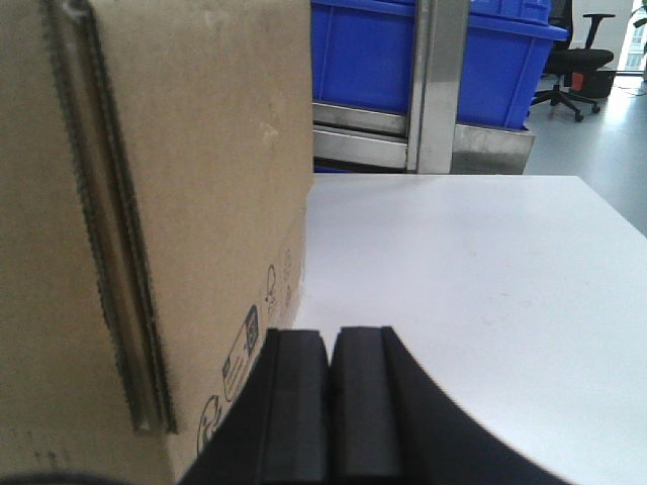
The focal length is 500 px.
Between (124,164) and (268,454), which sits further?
(124,164)

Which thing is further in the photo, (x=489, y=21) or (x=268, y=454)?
(x=489, y=21)

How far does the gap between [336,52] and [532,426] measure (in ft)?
1.938

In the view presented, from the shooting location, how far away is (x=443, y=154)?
2.438 ft

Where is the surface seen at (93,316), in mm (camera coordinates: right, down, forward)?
(-65, 26, 144)

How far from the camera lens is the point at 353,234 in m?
0.577

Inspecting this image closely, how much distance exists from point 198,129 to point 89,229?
5.5 centimetres

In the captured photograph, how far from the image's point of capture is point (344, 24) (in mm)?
731

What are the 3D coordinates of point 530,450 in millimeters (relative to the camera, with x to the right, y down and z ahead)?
(130, 139, 313)

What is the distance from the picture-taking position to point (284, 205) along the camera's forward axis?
12.44 inches

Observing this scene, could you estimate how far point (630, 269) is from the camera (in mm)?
502

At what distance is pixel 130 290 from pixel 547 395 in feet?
1.037

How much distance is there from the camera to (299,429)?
76mm

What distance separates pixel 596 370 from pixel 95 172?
0.382m

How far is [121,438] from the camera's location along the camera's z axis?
0.553 feet

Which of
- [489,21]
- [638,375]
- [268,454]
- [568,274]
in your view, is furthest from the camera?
[489,21]

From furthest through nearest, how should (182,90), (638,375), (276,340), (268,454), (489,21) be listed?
(489,21) > (638,375) > (182,90) > (276,340) > (268,454)

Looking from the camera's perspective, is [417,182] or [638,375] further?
[417,182]

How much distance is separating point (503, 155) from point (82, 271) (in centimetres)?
75.5

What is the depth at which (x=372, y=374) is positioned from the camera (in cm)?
9.0

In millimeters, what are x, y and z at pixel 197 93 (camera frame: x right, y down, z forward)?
(-42, -45, 168)

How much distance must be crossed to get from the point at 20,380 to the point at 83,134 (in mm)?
89

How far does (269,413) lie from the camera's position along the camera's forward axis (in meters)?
0.080
